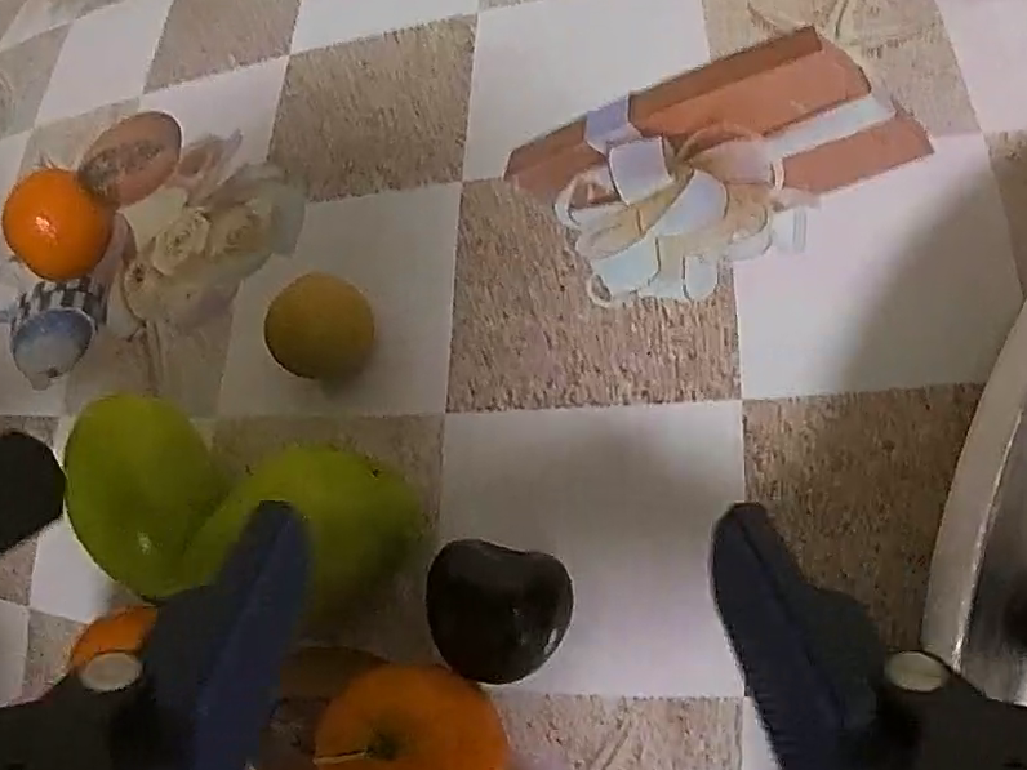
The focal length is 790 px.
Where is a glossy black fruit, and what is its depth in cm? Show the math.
Position in the image: (496, 606)
Edges: (426, 600), (565, 628)
Span in the image = √((565 - 426)² + (628 - 600)²) = 142 px
True span ≈ 2.7 cm
Depth = focal length × true span / span in the image = 790 × 2.7 / 142 = 15.0 cm
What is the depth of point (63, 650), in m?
0.18
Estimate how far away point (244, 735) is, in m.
0.08
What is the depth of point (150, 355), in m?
0.21
